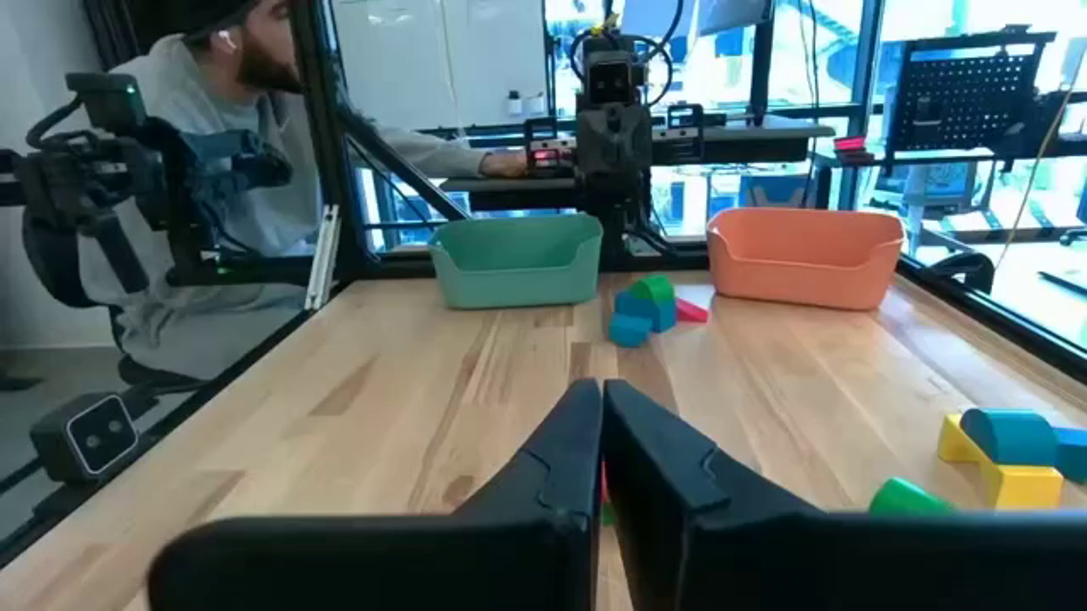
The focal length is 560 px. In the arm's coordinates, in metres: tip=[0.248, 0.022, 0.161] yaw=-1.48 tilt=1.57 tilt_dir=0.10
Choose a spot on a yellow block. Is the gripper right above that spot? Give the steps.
Yellow block: pixel (1021, 486)
Spot straight below the gripper: below the picture
Gap right in the picture: about 0.238 m
Gap up in the picture: about 0.152 m
Picture right, in the arm's axes = (cos(yaw), sin(yaw)) = (cos(-1.48), sin(-1.48)) = (0.091, -0.996)
Picture up, in the arm's axes = (-sin(yaw), cos(yaw)) = (0.996, 0.091)
Move = gap right * picture right + gap up * picture up = 0.238 * (0.091, -0.996) + 0.152 * (0.996, 0.091) = (0.173, -0.223) m
Target = tip + move = (0.248, 0.022) + (0.173, -0.223) = (0.421, -0.201) m
Distance to move = sqrt(0.173^2 + (-0.223)^2) = 0.282 m
Lined up (within 0.02 m)? 0.282 >= 0.02, so no
